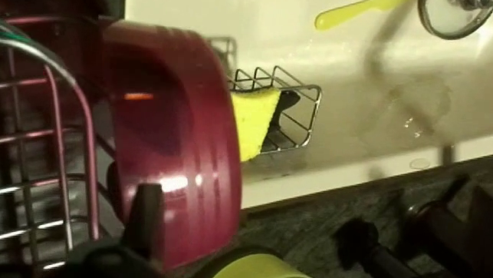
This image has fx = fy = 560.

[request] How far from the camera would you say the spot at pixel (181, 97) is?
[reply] 208 millimetres
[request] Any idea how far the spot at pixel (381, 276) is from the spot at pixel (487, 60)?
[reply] 470 millimetres
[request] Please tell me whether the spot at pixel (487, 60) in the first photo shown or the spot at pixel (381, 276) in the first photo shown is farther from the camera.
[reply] the spot at pixel (487, 60) in the first photo shown
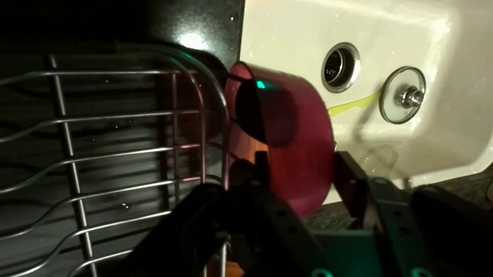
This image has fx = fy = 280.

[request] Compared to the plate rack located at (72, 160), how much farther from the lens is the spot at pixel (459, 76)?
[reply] 509 millimetres
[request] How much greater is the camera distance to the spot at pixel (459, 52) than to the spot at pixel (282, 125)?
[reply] 555 millimetres
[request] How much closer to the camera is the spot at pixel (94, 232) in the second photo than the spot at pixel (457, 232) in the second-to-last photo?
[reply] 354 millimetres
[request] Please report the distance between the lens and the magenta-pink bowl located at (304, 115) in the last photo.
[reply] 165 millimetres
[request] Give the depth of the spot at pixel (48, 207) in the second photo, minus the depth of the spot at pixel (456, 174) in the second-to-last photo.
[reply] -413 millimetres
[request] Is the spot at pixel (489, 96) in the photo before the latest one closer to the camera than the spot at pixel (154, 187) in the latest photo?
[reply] no
